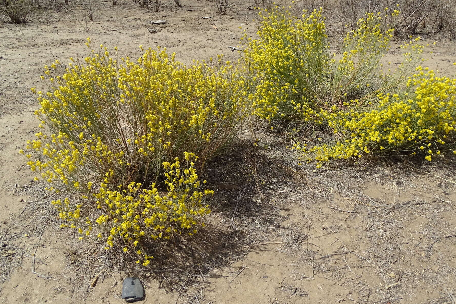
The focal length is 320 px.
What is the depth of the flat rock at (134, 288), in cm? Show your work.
Edge pixels: (132, 277), (132, 302)
Actual span ~ 13.7 cm
Span in pixels = 302 - 277 = 25 px
Depth = focal length * actual span / span in pixels = 320 * 13.7 / 25 = 175.4 cm
